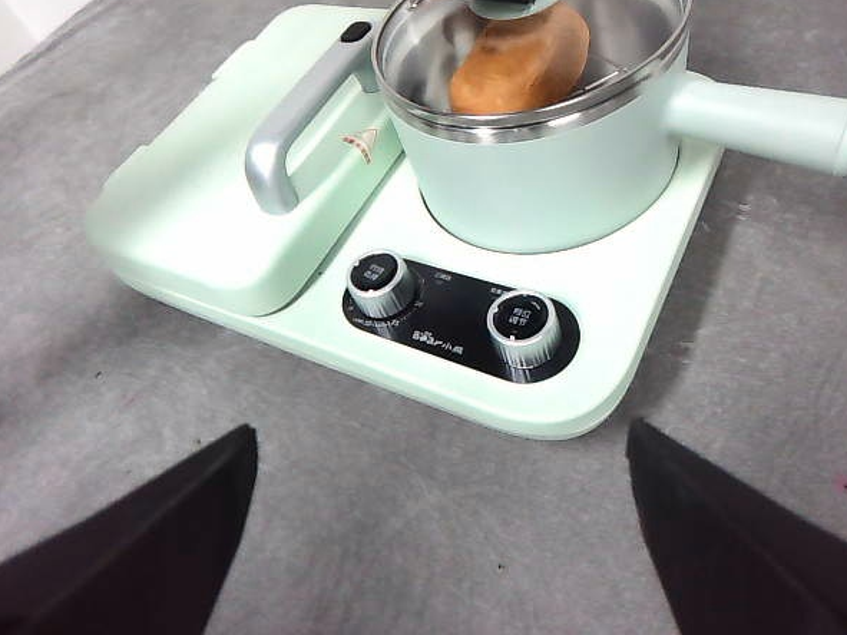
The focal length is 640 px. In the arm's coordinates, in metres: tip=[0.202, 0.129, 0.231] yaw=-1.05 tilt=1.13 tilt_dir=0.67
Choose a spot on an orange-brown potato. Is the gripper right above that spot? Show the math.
Orange-brown potato: at (523, 65)
Where the gripper would land: below the picture
Error right in the picture: about 0.022 m
Error up in the picture: about 0.233 m
Picture right, in the arm's axes = (cos(yaw), sin(yaw)) = (cos(-1.05), sin(-1.05)) = (0.498, -0.867)
Picture up, in the arm's axes = (-sin(yaw), cos(yaw)) = (0.867, 0.498)
Move = error right * picture right + error up * picture up = 0.022 * (0.498, -0.867) + 0.233 * (0.867, 0.498) = (0.213, 0.097) m
Goal = tip + move = (0.202, 0.129) + (0.213, 0.097) = (0.415, 0.226) m
Length of the move = sqrt(0.213^2 + 0.097^2) = 0.234 m
Lined up (within 0.02 m)? 0.234 >= 0.02, so no
